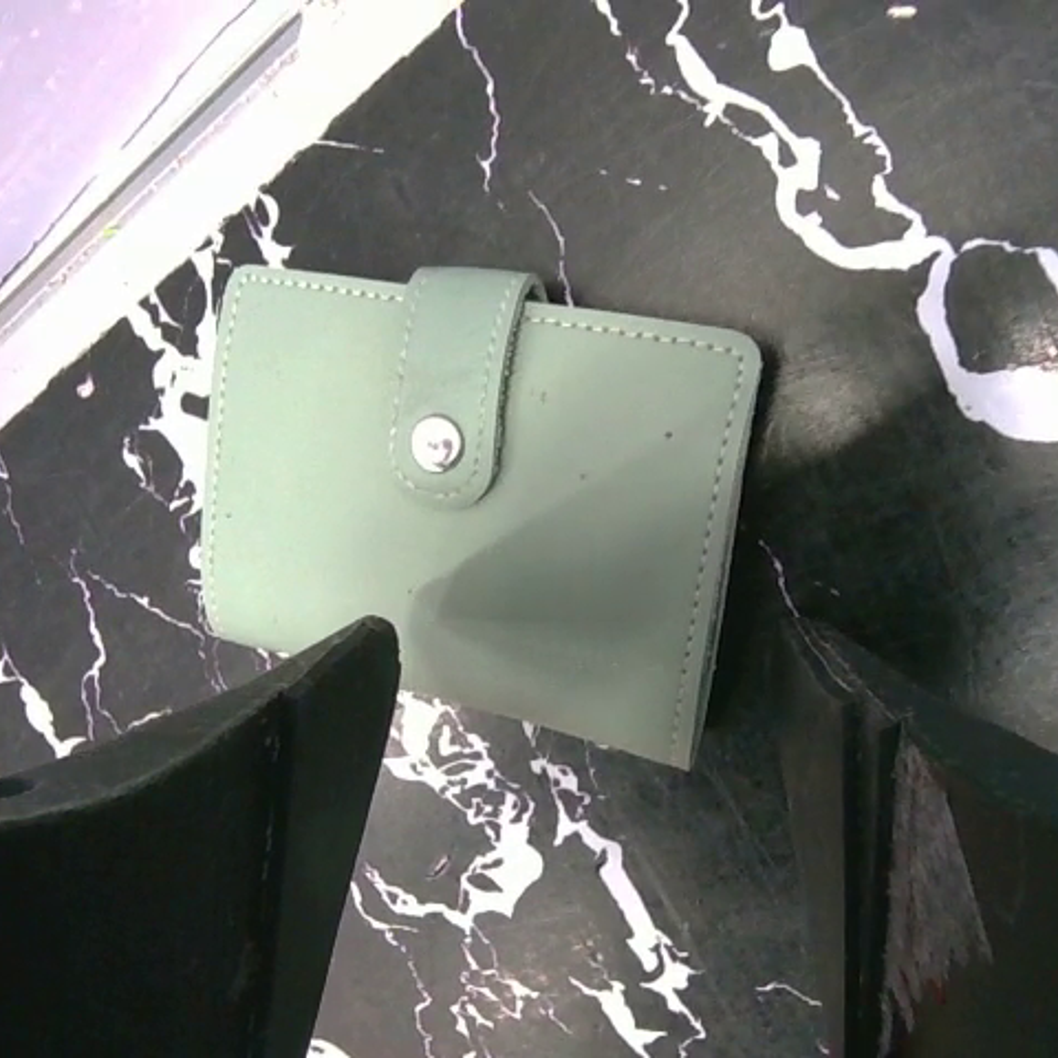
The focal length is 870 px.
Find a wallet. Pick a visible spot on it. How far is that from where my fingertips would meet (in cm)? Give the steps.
Where the fingertips would meet: pixel (582, 635), depth ~ 14.9 cm
Wallet: pixel (479, 463), depth ~ 15.2 cm
Ahead = object depth - fingertip depth = 15.2 - 14.9 = 0.3 cm
Right of the fingertips ~ -1.8 cm
Down from the fingertips ~ -3.0 cm
Total distance = sqrt(ahead**2 + right**2 + down**2) = sqrt(0.3**2 + (-1.8)**2 + (-3.0)**2) = 3.5 cm
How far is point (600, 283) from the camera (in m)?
0.16
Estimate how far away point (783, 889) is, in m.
0.17
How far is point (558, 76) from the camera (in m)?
0.15
